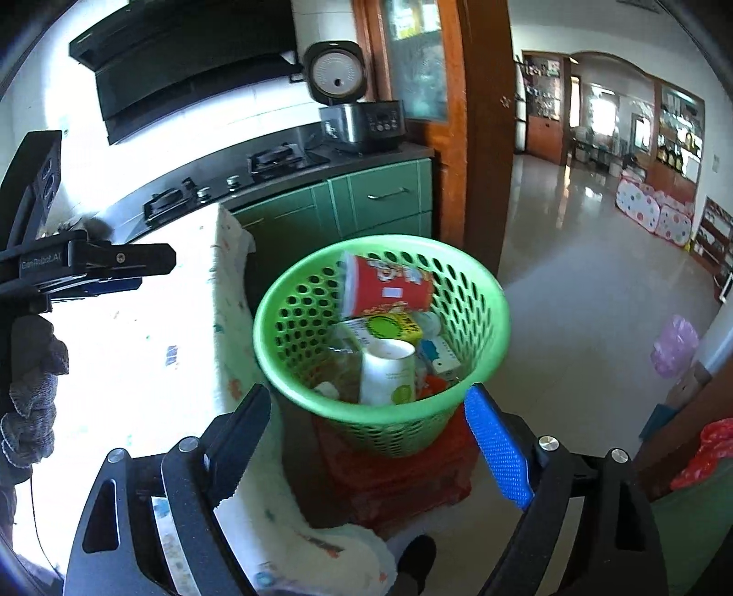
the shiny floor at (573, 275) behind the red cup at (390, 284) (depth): 111.6cm.
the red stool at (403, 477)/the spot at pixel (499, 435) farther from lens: The red stool at (403, 477).
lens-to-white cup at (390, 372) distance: 27.8cm.
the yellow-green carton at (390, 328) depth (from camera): 35.4cm.
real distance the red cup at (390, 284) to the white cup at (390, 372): 10.9cm.
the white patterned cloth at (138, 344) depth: 26.4cm.
